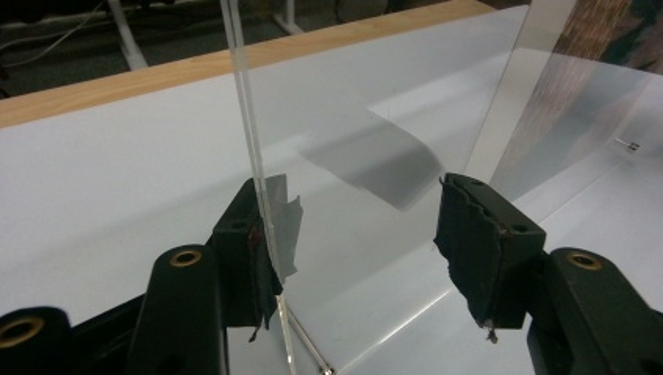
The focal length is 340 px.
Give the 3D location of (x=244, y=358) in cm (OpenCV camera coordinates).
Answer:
(-4.3, 8.4, 16.5)

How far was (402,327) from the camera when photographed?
0.181 meters

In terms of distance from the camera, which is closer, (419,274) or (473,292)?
(473,292)

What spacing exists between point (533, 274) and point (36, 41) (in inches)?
84.31

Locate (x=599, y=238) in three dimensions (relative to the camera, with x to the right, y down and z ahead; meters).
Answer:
(0.184, 0.035, 0.231)

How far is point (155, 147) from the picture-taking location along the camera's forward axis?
0.843ft

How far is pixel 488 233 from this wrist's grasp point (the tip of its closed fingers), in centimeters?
4.4

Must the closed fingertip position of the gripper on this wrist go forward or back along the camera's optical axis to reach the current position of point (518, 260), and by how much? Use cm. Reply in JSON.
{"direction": "back", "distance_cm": 3.9}

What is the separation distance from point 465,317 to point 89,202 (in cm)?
24.2

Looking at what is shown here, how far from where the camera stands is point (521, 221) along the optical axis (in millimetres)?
78

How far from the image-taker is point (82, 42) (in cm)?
158.7

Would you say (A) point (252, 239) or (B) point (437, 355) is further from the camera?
(B) point (437, 355)

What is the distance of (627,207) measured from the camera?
253 mm

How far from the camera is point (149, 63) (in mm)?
1544

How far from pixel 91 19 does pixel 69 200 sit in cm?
189.8

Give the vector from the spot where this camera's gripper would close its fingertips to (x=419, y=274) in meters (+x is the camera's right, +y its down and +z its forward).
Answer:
(0.043, 0.044, 0.090)

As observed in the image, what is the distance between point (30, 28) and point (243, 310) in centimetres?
218.2

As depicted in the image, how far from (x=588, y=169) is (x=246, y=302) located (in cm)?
30.9

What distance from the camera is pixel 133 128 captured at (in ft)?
0.883

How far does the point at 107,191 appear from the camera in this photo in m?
0.227

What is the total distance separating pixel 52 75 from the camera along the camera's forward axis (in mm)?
1406

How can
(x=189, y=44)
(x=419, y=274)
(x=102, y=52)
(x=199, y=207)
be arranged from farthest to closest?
(x=189, y=44) → (x=102, y=52) → (x=199, y=207) → (x=419, y=274)

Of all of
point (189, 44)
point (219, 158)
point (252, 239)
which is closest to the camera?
point (252, 239)

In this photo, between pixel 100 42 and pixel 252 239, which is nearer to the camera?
pixel 252 239

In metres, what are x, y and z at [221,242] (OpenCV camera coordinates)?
(-0.024, 0.012, 0.074)

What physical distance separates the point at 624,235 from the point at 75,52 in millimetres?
1996

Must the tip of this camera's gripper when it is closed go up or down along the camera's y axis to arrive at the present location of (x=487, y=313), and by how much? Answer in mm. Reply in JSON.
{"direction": "down", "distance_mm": 22}
